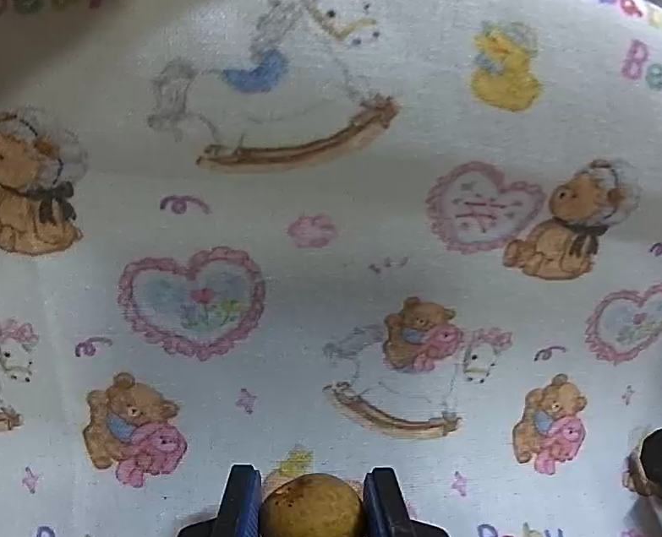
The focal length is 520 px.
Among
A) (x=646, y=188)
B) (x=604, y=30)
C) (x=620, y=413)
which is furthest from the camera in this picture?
(x=620, y=413)

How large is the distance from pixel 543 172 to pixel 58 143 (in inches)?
4.20

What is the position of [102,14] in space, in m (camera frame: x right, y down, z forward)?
(-0.041, -0.049, 0.083)

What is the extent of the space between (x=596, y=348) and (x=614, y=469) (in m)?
0.05

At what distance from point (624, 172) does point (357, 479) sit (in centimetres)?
11.3

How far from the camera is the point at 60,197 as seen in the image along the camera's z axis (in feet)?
0.34

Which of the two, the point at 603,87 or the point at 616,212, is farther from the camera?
the point at 616,212

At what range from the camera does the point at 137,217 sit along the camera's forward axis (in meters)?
0.11

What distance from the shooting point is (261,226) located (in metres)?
0.12

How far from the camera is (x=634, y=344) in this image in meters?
0.15

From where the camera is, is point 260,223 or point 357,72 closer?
point 357,72

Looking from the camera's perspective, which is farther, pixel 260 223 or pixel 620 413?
pixel 620 413

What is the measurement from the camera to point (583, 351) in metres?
0.15

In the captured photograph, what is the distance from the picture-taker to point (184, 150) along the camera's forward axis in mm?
102

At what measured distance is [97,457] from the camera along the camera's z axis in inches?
5.22

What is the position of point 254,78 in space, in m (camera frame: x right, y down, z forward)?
(-0.014, -0.037, 0.094)

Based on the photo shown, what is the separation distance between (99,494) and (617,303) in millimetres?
165

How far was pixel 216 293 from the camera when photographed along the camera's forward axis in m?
0.13

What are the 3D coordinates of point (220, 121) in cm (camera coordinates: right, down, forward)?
(-2.1, -3.0, 9.9)

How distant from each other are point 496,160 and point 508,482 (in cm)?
10.2

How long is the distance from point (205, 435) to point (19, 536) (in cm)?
6.6

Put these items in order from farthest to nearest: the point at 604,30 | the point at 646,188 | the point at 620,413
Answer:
the point at 620,413, the point at 646,188, the point at 604,30

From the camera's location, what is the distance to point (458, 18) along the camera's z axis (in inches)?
3.62
